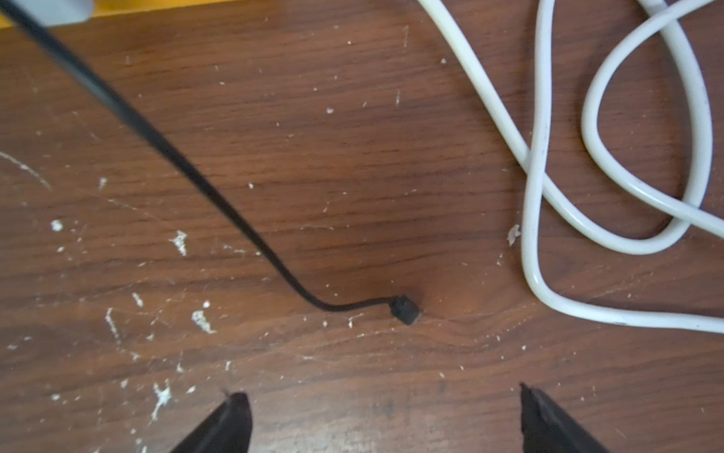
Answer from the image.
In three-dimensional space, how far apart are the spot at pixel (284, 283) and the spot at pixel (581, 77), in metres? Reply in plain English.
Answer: That's roughly 0.18 m.
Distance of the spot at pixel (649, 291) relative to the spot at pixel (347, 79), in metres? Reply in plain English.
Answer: ~0.18 m
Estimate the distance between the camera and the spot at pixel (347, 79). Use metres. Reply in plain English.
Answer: Maybe 0.17 m.
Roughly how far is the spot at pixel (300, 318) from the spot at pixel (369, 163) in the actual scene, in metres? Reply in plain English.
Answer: Estimated: 0.08 m.
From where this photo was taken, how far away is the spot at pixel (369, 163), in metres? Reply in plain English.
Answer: 0.16 m.
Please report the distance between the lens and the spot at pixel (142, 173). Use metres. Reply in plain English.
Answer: The camera is 0.17 m from the spot at pixel (142, 173).
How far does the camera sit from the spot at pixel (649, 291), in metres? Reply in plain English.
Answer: Maybe 0.16 m.
